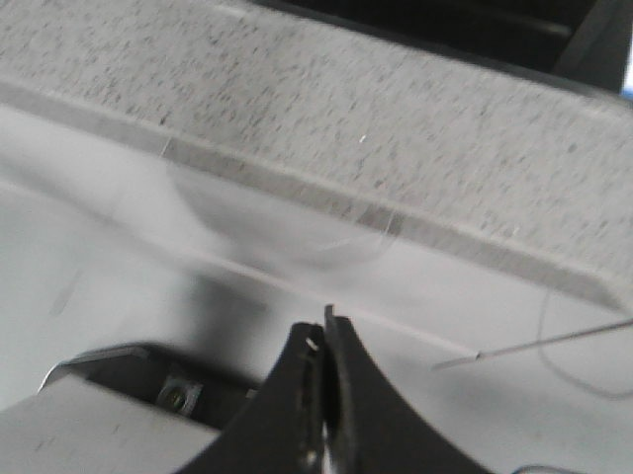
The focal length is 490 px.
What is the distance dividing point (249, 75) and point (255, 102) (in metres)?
0.016

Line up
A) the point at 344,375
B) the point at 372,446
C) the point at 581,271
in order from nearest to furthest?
the point at 372,446, the point at 344,375, the point at 581,271

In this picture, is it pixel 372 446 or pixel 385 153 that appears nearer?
pixel 372 446

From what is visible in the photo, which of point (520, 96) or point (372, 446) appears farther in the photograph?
point (520, 96)

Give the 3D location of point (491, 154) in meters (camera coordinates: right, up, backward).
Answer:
(0.085, 0.034, -0.233)

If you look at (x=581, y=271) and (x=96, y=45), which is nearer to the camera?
(x=581, y=271)

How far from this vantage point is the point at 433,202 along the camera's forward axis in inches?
8.93

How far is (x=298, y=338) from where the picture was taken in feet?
0.337

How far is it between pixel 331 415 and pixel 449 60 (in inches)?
8.22

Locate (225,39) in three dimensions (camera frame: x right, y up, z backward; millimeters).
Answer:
(-47, 99, -259)

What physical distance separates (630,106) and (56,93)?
285mm

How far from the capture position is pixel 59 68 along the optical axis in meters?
0.256

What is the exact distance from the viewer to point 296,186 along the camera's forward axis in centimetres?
24.0

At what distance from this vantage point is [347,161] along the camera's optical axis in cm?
23.5

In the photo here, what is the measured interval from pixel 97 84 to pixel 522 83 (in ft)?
0.706

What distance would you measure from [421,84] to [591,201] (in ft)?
0.318

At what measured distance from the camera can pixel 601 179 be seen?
228 mm

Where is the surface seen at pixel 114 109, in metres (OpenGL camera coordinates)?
(-0.100, 0.059, -0.248)

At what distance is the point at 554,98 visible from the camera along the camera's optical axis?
241mm

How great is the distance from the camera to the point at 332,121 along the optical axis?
0.793 feet

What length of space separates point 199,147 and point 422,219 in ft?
0.377

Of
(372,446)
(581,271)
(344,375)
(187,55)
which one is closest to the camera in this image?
(372,446)

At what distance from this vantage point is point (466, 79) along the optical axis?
247 millimetres
